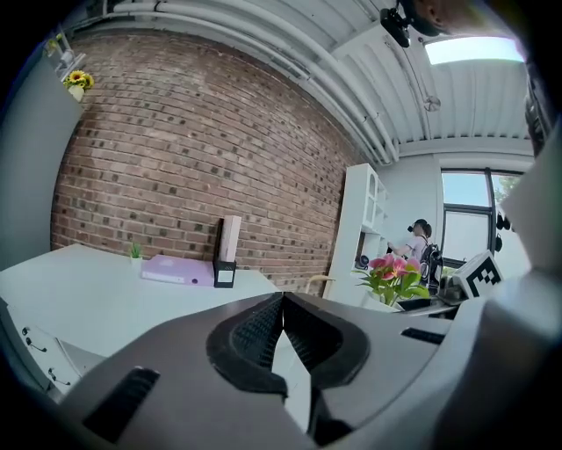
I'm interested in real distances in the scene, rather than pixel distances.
I want to know how far the point at (246, 157) is from the point at (329, 268). 4.5 feet
Compared with the point at (242, 115), is the point at (359, 160) farther from the camera? Yes or no? Yes
Depth reading at the point at (338, 260)? 4.2 feet
Judging from the image, how far is the point at (242, 115) from the point at (338, 260)? 5.0 feet
How far back from the lens is the point at (246, 157)? 2.7 feet
How far is the point at (329, 268) from where the picture was taken? 4.7 feet
